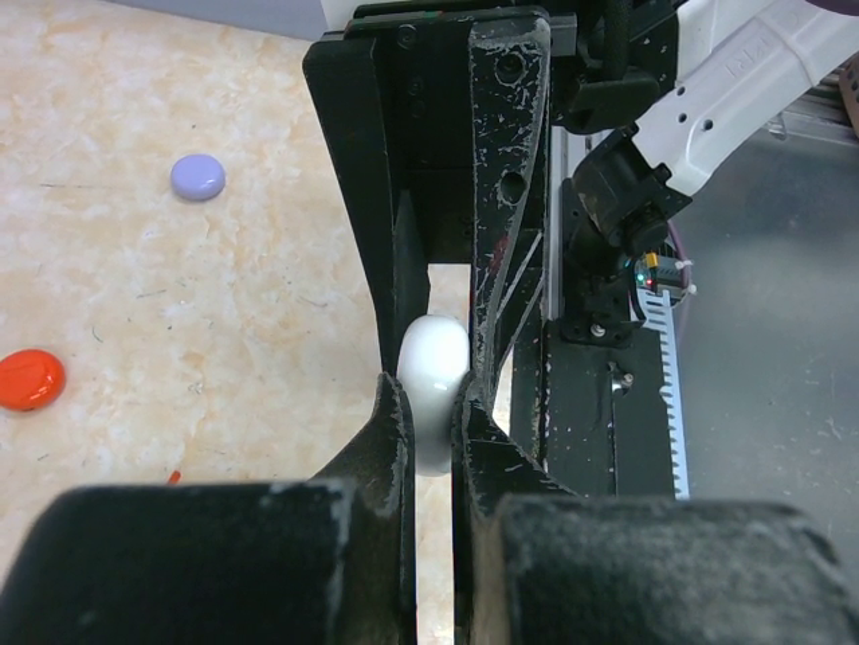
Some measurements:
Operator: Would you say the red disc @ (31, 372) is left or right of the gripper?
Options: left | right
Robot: left
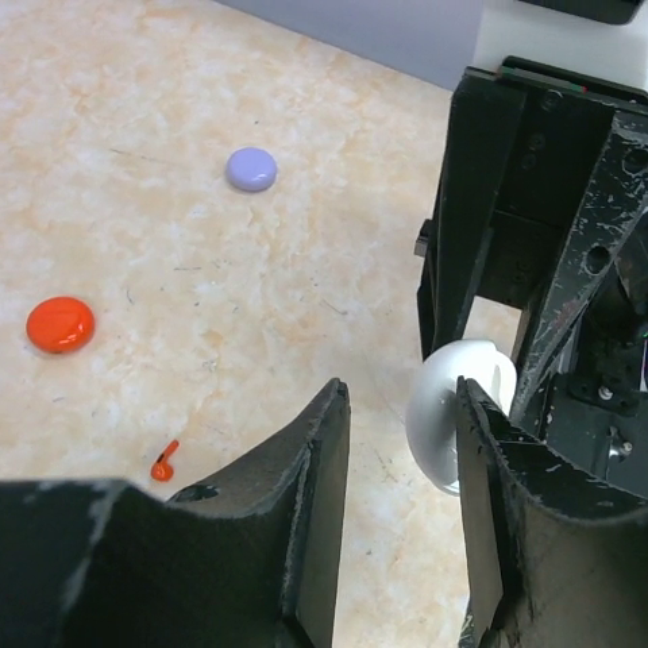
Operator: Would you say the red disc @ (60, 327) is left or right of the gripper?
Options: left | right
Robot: left
